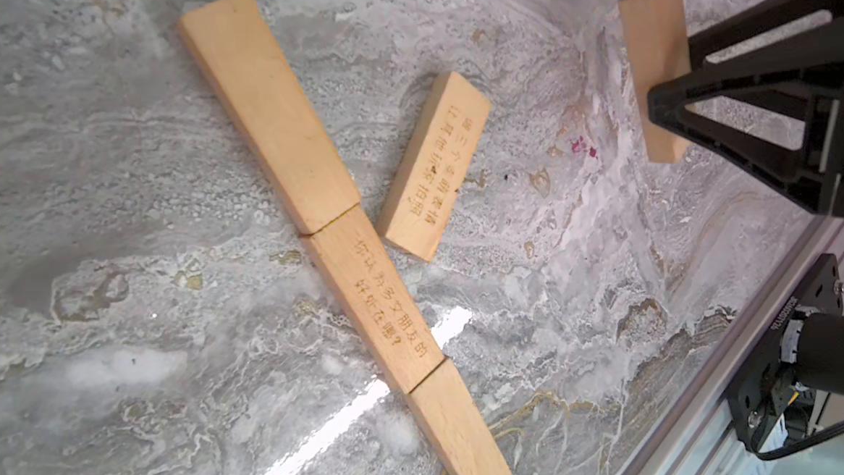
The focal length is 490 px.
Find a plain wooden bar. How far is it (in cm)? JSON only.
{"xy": [651, 5], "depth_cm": 19.1}
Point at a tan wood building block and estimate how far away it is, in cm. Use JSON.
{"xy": [226, 35], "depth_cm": 15.8}
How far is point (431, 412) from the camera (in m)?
0.217
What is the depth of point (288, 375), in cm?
19.4
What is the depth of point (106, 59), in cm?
15.3
